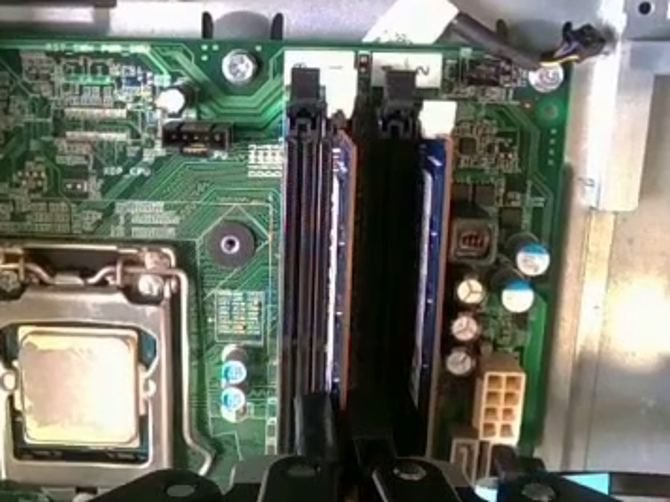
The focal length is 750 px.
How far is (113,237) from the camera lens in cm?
18.1

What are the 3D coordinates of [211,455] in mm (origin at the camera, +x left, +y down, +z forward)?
(33, 53, 197)

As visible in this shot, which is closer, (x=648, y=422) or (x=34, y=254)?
(x=34, y=254)

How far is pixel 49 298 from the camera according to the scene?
0.181 meters

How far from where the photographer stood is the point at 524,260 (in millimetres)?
180

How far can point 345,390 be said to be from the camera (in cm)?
16.5

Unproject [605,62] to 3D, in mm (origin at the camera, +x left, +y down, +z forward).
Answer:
(-65, -46, 182)

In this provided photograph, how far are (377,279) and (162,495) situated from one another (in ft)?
0.237

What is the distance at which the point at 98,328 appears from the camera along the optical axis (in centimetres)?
18.4

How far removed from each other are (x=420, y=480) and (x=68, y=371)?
10.4 centimetres

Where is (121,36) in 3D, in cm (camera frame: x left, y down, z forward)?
(5.1, -5.1, 16.9)

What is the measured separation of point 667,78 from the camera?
19.3 centimetres

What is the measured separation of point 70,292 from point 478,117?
10.8 cm

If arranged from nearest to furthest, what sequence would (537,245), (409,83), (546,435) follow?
(409,83), (537,245), (546,435)

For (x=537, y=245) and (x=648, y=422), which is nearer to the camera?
(x=537, y=245)

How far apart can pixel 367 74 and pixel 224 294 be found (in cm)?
6.5

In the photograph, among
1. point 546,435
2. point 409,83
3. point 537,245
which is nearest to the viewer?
point 409,83

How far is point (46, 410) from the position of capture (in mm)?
188

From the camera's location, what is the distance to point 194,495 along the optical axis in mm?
105

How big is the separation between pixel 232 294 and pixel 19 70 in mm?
75

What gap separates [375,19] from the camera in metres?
0.178

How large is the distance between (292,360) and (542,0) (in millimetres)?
106

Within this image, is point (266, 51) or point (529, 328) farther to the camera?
point (529, 328)
